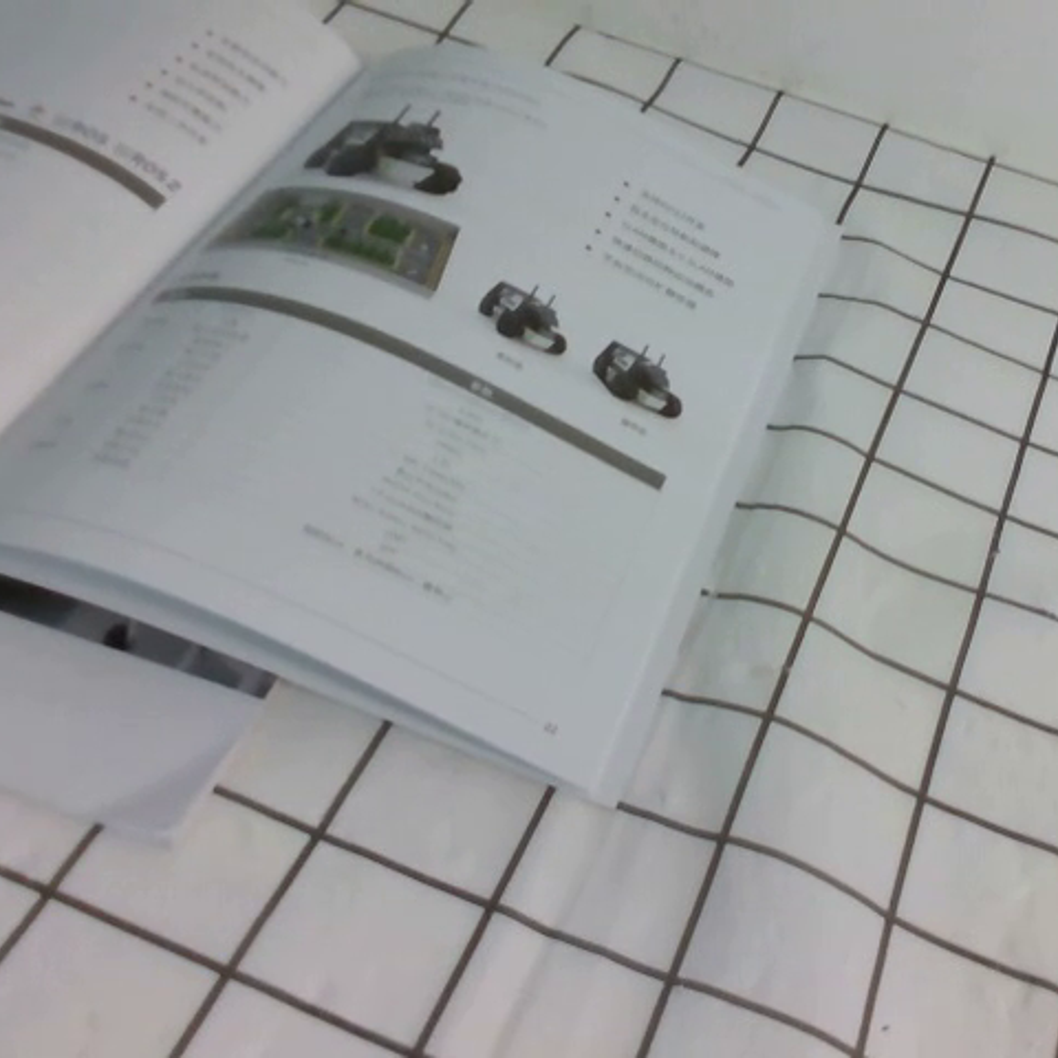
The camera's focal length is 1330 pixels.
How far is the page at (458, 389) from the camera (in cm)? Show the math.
True size ~ 19.8 cm
Edges: (171, 283), (735, 492)
Size in the image = sqrt((735 - 171)**2 + (492 - 283)**2) = 601 px
Distance = focal length * true size / size in the image = 1330 * 19.8 / 601 = 43.8 cm
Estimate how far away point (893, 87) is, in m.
0.553
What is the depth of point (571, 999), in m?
0.319
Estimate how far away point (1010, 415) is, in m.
0.464
